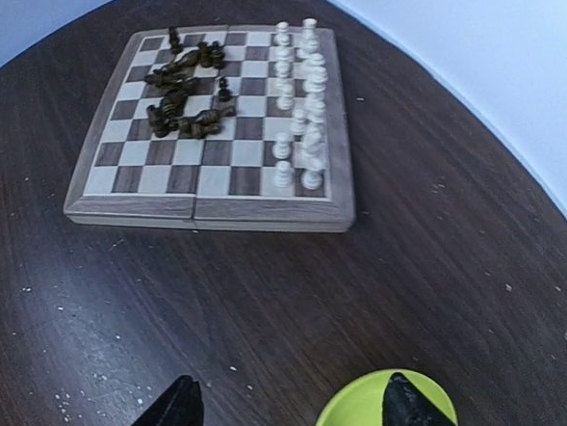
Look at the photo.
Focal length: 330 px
Pick the nearer of the surface at (429, 412) and the surface at (103, 272).
=> surface at (429, 412)
Pick the nearer of the surface at (490, 104) and the surface at (529, 282).
=> surface at (529, 282)
Pick the nearer of the surface at (480, 164) and the surface at (92, 263).
=> surface at (92, 263)
